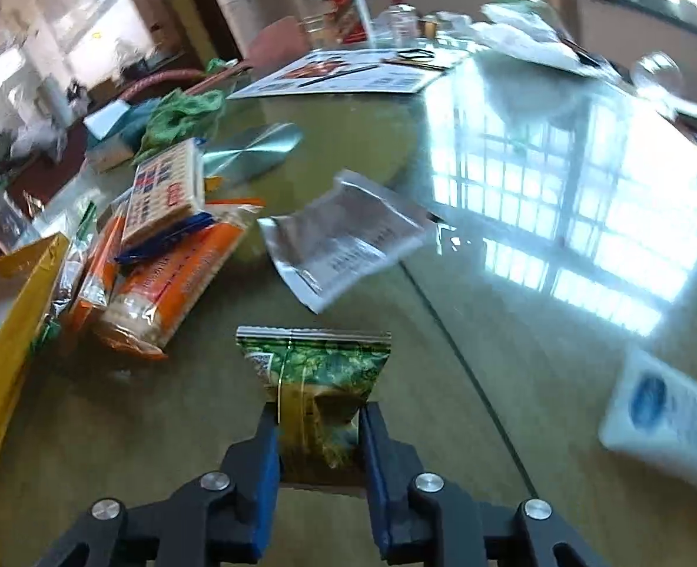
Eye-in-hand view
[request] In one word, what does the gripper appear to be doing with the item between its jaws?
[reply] Grasping
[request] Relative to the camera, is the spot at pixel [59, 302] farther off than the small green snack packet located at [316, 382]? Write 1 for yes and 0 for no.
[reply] 1
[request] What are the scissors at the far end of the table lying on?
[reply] The scissors are lying on a printed sheet of paper.
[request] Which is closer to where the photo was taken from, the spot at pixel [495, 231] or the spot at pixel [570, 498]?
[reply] The spot at pixel [570, 498].
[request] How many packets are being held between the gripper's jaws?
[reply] Just one
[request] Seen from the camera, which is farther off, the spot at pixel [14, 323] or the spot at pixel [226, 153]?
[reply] The spot at pixel [226, 153] lies farther out.
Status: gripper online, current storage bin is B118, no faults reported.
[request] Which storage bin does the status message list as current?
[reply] Bin B118
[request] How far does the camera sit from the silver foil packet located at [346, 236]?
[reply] 0.189m.
